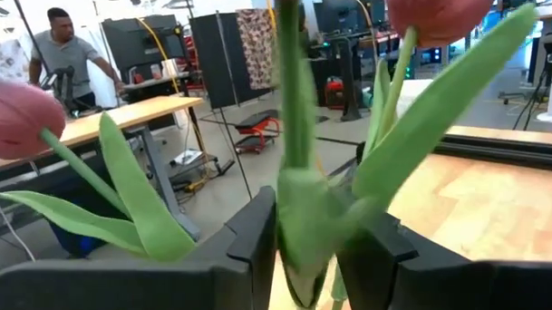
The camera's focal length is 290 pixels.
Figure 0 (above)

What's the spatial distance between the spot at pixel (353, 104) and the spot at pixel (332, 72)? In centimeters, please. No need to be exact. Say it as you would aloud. seventy-eight centimetres
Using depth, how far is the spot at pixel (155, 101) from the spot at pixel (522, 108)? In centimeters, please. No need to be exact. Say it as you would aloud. three hundred forty-nine centimetres
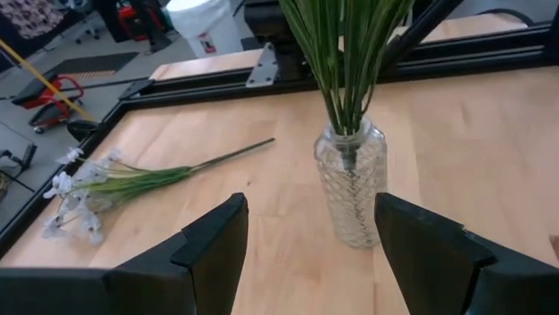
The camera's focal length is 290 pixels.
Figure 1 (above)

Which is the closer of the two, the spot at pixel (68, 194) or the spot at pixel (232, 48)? the spot at pixel (68, 194)
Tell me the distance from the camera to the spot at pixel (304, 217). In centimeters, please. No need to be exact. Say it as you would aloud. thirty-two centimetres
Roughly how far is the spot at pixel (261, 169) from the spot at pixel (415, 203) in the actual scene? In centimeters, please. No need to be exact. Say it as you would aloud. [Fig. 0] two hundred thirty-four centimetres
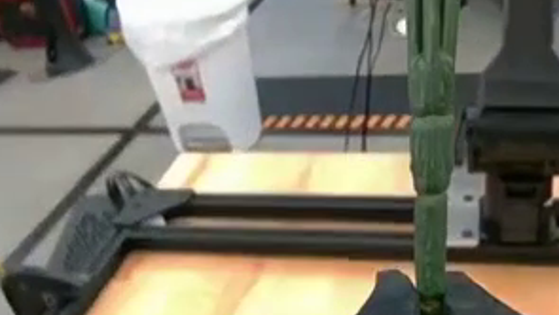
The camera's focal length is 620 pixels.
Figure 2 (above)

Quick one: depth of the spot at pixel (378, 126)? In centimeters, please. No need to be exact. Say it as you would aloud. two hundred forty-seven centimetres
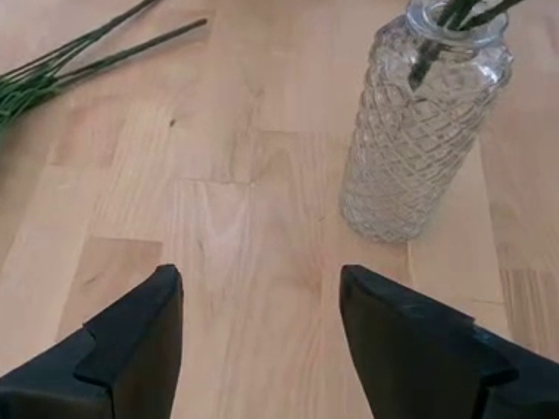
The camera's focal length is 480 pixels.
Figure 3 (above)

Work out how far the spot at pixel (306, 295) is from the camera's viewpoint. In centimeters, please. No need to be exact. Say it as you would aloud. twenty-six centimetres
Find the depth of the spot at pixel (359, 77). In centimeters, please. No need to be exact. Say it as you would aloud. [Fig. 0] three hundred eighty-four centimetres
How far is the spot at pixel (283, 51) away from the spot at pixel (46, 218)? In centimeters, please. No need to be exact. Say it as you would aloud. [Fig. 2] one hundred fifty centimetres
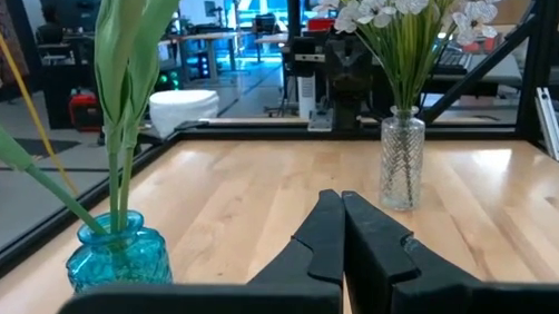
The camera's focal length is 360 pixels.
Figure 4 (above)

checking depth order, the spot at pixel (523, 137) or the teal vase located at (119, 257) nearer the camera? the teal vase located at (119, 257)
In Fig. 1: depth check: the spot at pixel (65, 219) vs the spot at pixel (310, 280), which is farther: the spot at pixel (65, 219)
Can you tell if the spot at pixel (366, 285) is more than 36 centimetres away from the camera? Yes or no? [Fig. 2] yes
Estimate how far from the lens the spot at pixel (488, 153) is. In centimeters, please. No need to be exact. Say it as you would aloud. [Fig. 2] forty-six centimetres
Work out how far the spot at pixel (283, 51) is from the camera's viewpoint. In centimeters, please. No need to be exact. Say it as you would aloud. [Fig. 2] three hundred twenty-seven centimetres
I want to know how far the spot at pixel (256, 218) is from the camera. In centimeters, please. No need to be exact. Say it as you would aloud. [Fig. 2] sixty-one centimetres
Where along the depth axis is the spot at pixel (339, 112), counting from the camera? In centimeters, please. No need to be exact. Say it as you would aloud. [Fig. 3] thirty-three centimetres
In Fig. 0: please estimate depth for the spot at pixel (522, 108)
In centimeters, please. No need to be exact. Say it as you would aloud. two hundred ninety-nine centimetres
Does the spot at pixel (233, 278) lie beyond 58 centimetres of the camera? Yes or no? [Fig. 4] no
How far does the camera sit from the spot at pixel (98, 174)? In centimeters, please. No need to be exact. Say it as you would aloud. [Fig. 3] thirty centimetres
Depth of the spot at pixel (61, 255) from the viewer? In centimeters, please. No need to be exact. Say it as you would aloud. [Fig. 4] forty-two centimetres
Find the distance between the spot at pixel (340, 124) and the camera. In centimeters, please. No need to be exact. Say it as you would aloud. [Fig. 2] two hundred fifty-two centimetres
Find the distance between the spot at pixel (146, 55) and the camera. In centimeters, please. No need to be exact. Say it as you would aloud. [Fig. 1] three hundred twenty-nine centimetres
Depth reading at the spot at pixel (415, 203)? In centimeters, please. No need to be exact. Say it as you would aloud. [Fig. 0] forty-eight centimetres
